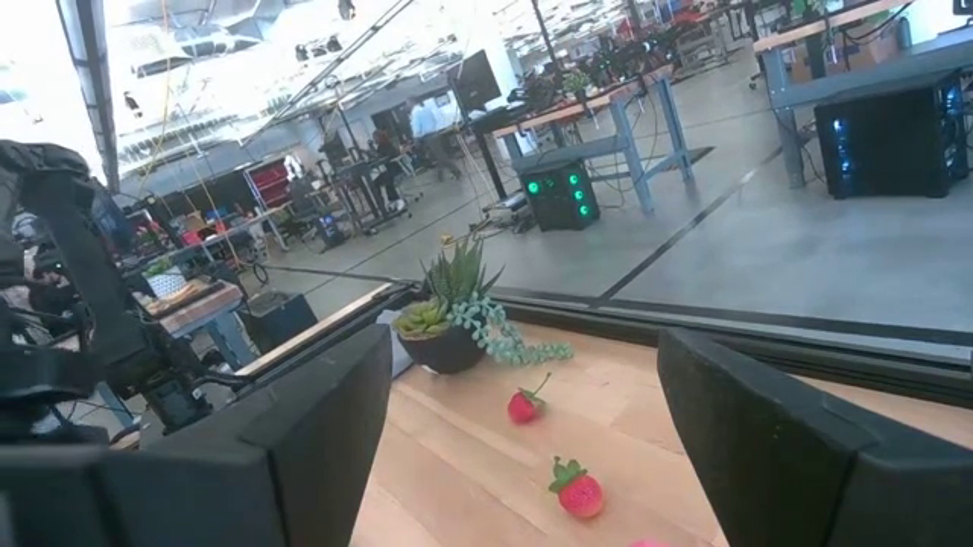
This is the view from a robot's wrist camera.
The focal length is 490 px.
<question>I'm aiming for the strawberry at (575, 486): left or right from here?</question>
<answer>Going by the photo, right.</answer>
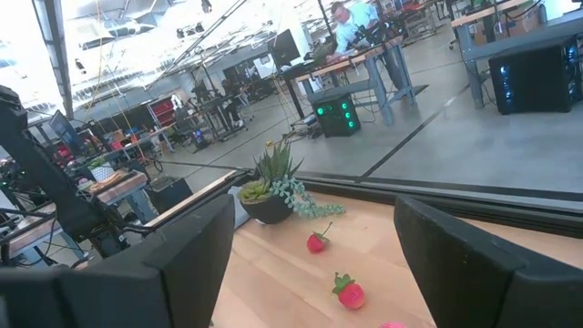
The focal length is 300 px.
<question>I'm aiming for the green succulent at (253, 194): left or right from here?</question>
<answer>Going by the photo, left.</answer>
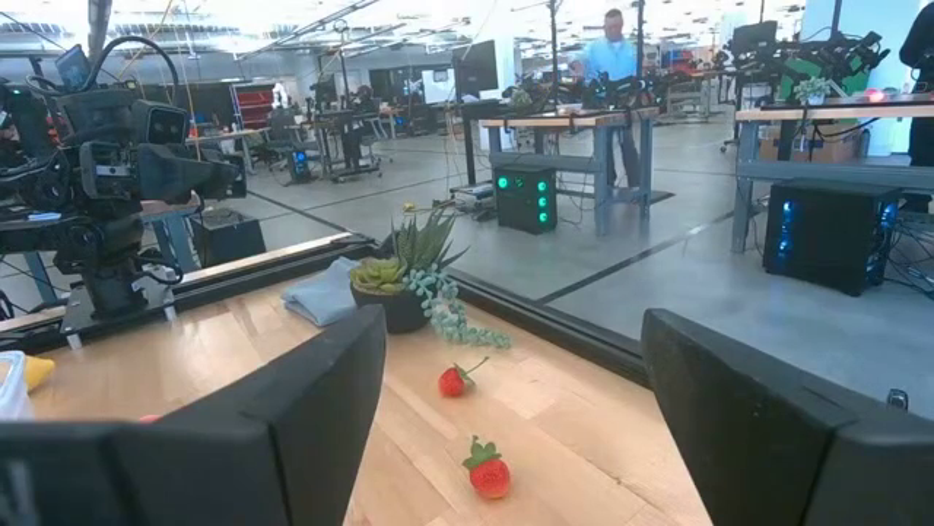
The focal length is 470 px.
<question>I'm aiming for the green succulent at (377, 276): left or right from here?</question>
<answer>Going by the photo, left.</answer>
